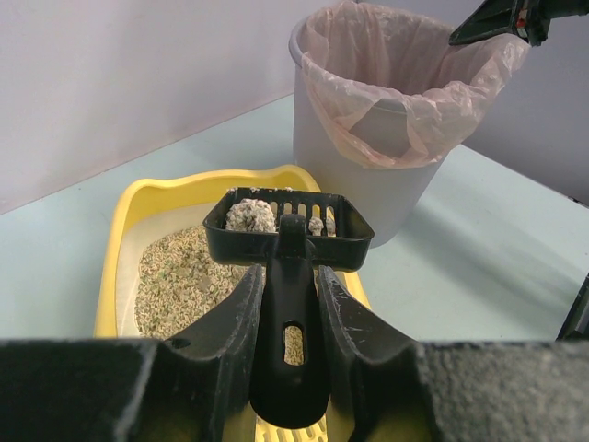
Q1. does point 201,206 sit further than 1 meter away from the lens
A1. nope

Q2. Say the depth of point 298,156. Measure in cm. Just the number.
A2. 51

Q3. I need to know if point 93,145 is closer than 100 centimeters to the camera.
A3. yep

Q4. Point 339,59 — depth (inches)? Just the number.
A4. 21

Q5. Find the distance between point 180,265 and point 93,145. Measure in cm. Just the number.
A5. 31

